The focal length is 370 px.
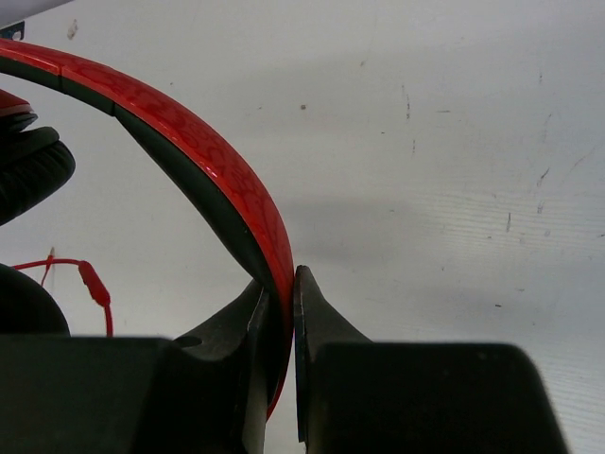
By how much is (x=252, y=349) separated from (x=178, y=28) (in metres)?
0.527

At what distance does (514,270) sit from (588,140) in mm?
112

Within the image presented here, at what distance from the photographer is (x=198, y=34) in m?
0.471

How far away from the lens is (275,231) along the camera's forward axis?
0.371ft

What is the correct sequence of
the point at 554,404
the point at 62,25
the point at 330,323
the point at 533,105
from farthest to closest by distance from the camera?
the point at 62,25 > the point at 533,105 > the point at 330,323 > the point at 554,404

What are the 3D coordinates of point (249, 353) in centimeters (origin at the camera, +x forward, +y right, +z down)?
(7.5, -1.1, 2.5)

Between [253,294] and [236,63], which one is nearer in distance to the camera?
[253,294]

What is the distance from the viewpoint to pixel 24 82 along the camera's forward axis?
666 mm

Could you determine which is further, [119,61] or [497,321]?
[119,61]

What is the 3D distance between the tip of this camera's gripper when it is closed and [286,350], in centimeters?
3.7

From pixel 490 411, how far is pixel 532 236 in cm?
31.2

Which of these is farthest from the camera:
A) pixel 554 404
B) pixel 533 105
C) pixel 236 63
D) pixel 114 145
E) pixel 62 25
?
pixel 62 25

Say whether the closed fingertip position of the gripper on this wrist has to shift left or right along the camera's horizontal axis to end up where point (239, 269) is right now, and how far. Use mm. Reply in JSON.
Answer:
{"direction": "left", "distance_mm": 66}

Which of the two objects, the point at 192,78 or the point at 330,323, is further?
the point at 192,78

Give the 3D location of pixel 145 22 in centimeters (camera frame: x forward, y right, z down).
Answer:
(51.9, -22.4, -29.8)

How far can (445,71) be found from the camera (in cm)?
32.9

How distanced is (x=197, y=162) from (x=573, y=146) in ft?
1.000

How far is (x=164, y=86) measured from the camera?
49.5 cm

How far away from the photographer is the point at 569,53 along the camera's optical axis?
11.29 inches

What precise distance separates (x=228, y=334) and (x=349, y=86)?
34.0cm

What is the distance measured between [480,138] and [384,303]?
16.8 centimetres

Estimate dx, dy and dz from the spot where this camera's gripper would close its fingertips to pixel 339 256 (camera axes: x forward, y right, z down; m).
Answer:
(0.220, 0.043, 0.007)

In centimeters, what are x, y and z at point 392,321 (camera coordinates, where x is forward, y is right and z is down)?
(34.3, 8.3, 8.2)

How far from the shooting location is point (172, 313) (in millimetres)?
472

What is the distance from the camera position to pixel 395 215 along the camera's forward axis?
34.5 cm

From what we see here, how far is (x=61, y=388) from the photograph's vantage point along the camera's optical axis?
0.031 meters

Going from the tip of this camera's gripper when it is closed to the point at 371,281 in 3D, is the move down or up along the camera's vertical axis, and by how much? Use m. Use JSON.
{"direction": "down", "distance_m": 0.030}
